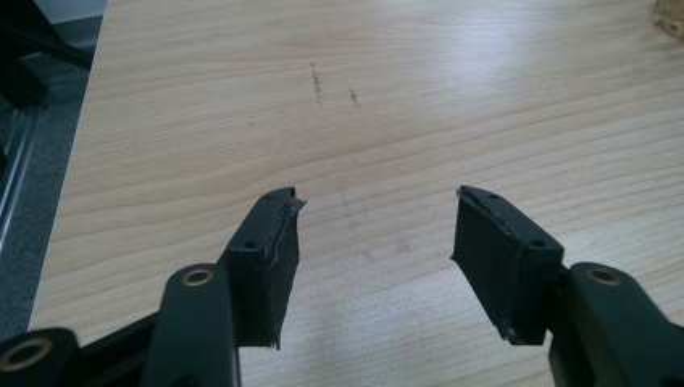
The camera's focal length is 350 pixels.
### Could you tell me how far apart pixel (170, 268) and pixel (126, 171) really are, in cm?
~7 centimetres

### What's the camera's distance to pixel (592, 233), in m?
~0.16 metres

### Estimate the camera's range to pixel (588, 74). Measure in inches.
~8 inches

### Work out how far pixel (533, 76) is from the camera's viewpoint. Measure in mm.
~218 millimetres

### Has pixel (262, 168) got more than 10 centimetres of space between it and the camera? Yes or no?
yes

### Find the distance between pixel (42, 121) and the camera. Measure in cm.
~116 centimetres

